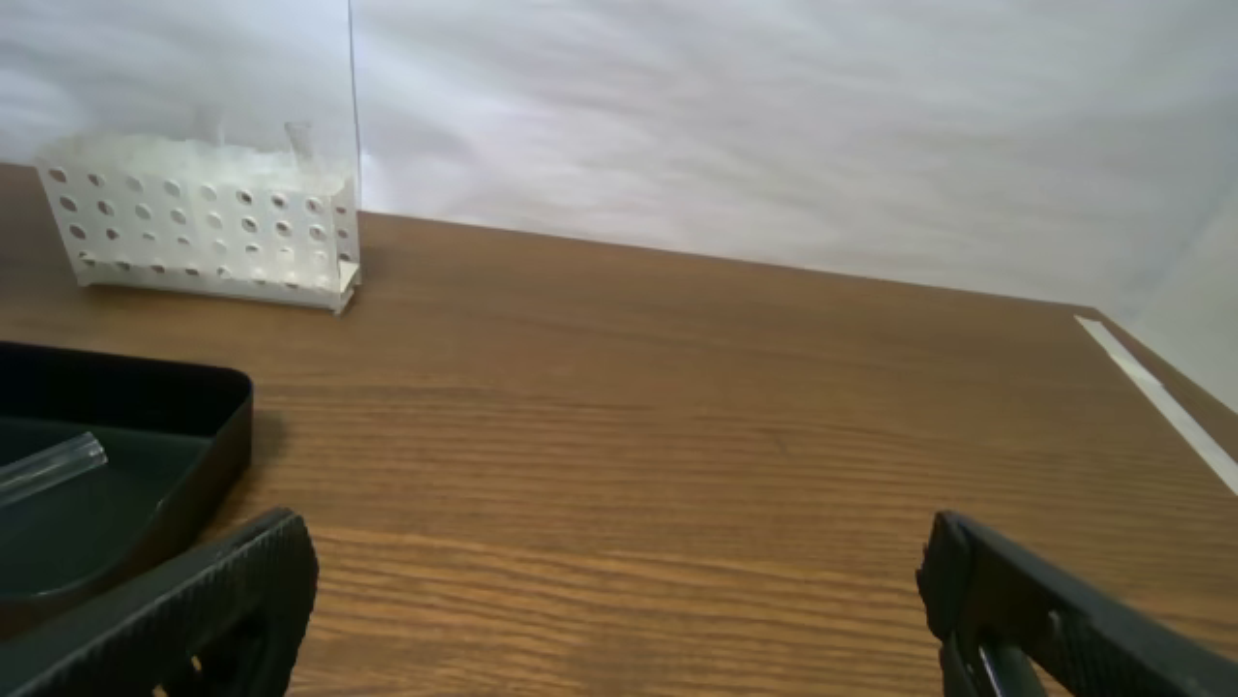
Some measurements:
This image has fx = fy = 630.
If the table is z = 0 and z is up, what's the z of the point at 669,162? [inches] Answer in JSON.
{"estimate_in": 3}
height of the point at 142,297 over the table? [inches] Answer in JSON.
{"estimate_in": 0}
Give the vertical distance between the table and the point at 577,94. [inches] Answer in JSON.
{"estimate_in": 5}
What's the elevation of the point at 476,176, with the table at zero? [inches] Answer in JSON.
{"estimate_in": 2}
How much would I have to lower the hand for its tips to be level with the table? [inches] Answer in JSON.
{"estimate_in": 7}
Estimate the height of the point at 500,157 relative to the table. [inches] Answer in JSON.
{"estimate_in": 3}
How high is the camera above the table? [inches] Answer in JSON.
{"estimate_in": 10}
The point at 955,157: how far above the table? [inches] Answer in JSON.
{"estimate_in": 5}
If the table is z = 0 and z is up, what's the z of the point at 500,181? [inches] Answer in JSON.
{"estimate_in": 2}
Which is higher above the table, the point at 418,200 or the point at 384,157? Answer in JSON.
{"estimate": "point at 384,157"}
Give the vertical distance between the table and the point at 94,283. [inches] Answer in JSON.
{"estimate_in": 0}
